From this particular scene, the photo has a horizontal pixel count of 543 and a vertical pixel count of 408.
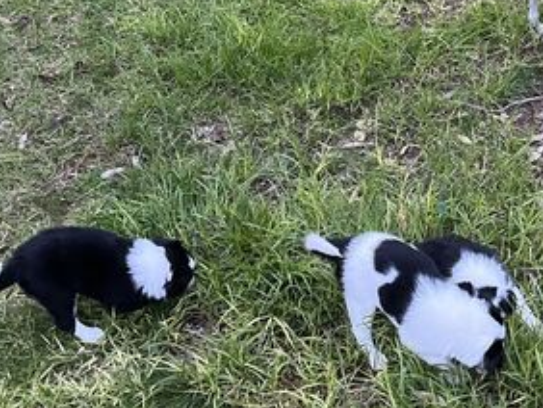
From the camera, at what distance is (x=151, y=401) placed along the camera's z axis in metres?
2.72

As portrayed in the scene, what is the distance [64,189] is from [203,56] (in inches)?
32.5

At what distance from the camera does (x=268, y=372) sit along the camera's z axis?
2.73 m

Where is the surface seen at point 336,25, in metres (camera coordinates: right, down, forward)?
(0.28, -0.77, 4.04)

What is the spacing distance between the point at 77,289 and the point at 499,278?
122 centimetres

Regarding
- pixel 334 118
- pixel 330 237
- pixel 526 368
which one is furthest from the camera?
pixel 334 118

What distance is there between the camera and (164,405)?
2720 mm

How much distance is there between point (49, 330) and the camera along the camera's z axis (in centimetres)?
297

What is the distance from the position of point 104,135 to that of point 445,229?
4.62 feet

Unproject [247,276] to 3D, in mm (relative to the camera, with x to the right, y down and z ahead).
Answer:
(-70, 220, 2955)

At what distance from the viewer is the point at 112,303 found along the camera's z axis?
2.89 meters

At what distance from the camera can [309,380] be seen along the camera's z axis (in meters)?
2.69

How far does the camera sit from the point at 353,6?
13.5ft

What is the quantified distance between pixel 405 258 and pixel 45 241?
1.05 metres

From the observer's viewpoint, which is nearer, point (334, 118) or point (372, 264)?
point (372, 264)

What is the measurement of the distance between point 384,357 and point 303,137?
113 centimetres

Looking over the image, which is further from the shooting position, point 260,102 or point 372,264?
point 260,102

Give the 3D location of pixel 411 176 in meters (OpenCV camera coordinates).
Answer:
(0.49, -0.10, 3.27)

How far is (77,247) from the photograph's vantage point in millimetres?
2844

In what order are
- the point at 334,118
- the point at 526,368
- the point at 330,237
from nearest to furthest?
the point at 526,368
the point at 330,237
the point at 334,118

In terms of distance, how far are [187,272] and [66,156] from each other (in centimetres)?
96

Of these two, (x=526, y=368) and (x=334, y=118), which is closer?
(x=526, y=368)

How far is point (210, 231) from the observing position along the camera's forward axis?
3.12 m
